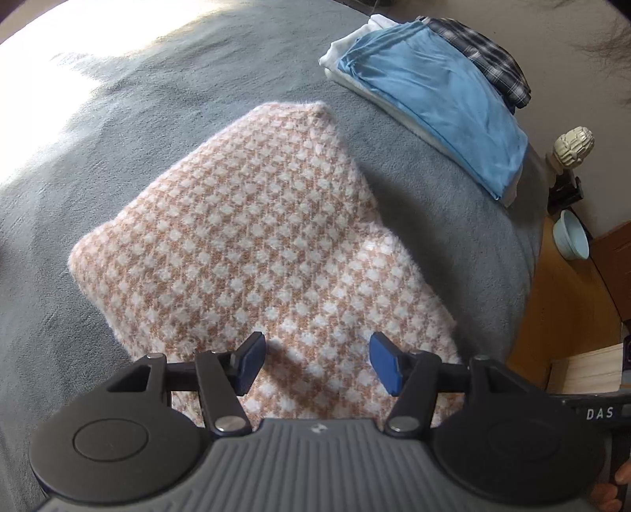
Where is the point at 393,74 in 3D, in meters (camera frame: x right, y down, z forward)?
(0.102, -0.267, 0.327)

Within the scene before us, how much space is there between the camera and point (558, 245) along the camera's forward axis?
1.228 meters

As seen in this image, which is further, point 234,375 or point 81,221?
point 81,221

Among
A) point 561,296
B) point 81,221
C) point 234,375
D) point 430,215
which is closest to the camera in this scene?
point 234,375

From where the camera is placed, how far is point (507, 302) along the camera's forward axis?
0.315m

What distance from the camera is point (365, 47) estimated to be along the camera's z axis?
0.322 metres

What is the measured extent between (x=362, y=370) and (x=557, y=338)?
4.810 feet

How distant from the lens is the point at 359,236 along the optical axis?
206mm

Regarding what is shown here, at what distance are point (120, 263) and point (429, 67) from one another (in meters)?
0.445

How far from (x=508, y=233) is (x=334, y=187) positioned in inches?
11.70

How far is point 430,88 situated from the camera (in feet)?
1.071

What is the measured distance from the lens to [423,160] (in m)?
0.350

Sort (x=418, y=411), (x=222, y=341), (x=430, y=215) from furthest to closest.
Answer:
(x=430, y=215)
(x=222, y=341)
(x=418, y=411)

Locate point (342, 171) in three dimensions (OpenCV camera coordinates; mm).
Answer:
(18, -75, 212)

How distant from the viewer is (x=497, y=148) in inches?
13.20

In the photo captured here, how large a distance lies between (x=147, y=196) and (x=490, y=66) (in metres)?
0.582

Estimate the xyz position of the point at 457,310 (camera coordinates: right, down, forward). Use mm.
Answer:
(147, 42, 288)

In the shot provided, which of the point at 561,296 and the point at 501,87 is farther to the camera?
the point at 561,296

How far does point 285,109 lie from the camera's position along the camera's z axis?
0.239 meters

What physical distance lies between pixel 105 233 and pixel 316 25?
0.577 metres

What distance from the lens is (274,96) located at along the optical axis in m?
0.334

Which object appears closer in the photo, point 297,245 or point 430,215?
point 297,245

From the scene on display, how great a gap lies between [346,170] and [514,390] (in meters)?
0.185
